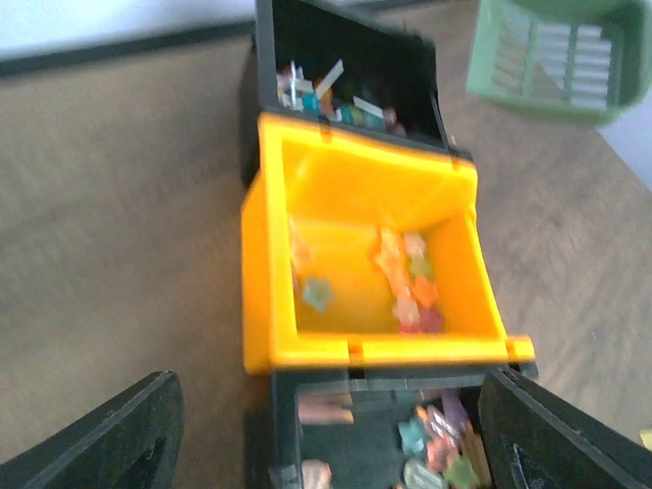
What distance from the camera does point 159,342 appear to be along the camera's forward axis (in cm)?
20.4

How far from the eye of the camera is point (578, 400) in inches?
12.64

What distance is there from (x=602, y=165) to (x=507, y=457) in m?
0.579

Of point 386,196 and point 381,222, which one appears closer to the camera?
point 386,196

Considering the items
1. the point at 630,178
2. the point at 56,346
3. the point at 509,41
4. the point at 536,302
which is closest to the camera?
the point at 56,346

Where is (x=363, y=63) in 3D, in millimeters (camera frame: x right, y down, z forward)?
(26, -145, 313)

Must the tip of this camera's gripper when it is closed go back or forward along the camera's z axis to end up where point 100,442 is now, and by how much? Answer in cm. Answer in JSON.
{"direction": "back", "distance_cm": 3.2}

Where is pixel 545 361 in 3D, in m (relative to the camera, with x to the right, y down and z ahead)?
(0.176, 0.093, 0.324)

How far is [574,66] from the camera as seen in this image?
240 millimetres

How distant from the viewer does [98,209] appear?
219mm

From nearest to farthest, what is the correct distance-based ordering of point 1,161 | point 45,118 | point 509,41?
1. point 1,161
2. point 45,118
3. point 509,41

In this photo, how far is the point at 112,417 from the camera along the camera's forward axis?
0.068m

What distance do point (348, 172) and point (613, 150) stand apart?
21.07 inches

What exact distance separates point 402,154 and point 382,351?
0.119 m

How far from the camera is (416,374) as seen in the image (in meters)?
0.171

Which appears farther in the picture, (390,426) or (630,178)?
(630,178)

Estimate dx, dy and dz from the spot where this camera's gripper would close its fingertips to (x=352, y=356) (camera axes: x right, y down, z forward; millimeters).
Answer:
(9, 9, 65)

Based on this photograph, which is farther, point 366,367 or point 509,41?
point 509,41

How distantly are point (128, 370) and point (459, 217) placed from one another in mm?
227

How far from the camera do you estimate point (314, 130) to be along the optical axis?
20.8 cm

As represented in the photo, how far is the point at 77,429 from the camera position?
65 mm

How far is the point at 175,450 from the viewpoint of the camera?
9.3cm

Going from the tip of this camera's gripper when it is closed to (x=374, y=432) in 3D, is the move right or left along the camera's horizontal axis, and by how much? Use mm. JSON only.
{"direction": "right", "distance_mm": 25}

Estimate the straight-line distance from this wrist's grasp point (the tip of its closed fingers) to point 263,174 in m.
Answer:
0.121

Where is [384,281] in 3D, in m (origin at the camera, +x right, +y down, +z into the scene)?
(0.038, 0.024, 0.281)

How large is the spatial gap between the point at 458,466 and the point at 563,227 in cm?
29.4

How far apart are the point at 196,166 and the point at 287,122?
8.7cm
